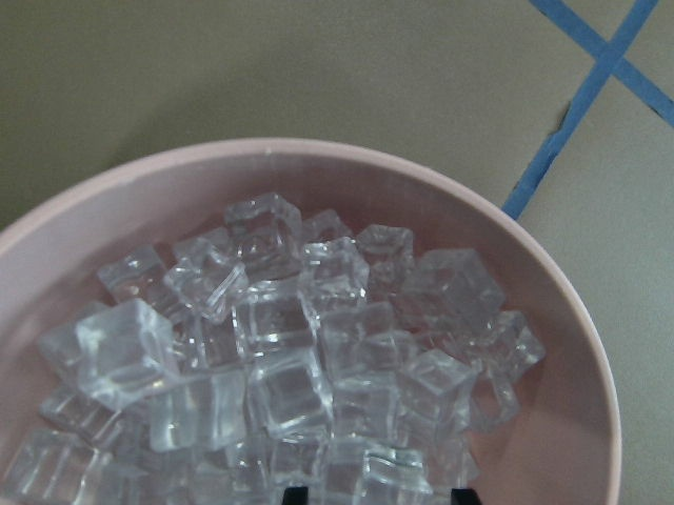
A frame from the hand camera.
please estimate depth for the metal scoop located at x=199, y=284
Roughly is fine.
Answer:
I can't spot any metal scoop.
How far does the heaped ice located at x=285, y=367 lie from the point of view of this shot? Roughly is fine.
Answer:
Around 16 cm.
